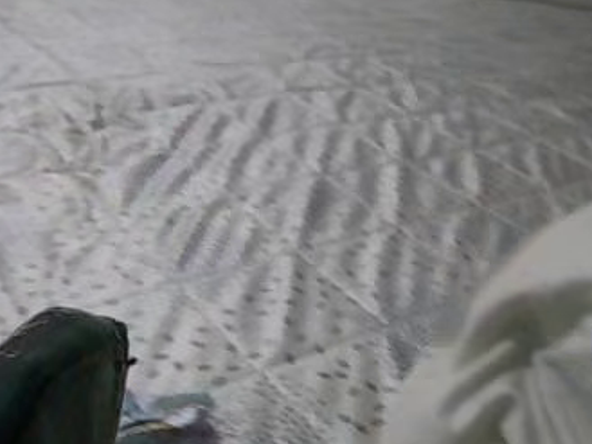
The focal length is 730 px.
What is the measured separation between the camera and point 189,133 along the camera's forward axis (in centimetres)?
68.2

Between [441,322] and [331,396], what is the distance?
0.352 ft

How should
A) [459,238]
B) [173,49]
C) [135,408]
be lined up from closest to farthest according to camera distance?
[135,408] < [459,238] < [173,49]

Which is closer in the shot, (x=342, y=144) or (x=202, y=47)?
(x=342, y=144)

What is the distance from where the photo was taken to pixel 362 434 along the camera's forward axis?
0.371 meters

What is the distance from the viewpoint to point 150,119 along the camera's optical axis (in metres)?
0.702

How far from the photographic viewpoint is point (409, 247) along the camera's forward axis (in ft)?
1.789

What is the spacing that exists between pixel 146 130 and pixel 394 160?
0.746ft

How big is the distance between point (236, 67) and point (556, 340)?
1.939 feet

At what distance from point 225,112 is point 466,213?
26.7cm

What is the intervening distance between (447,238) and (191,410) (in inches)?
12.17

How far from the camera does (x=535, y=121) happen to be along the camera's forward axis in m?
0.814

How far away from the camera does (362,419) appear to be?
0.380 meters

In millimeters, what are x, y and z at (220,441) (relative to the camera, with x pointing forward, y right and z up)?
(331, -35, -101)

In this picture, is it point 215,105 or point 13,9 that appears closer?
point 215,105

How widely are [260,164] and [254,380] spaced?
0.279 m

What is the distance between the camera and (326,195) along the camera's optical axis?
604 millimetres

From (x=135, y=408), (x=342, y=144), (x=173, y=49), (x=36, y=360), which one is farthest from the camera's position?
(x=173, y=49)

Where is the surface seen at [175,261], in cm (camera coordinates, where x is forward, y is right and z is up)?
(49.5, -8.1, -2.7)

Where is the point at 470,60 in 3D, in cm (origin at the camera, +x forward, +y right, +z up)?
(97.9, 22.8, 21.0)

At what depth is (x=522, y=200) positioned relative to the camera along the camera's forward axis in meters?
0.638

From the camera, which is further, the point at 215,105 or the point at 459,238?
the point at 215,105

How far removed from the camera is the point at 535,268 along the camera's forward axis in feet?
1.150
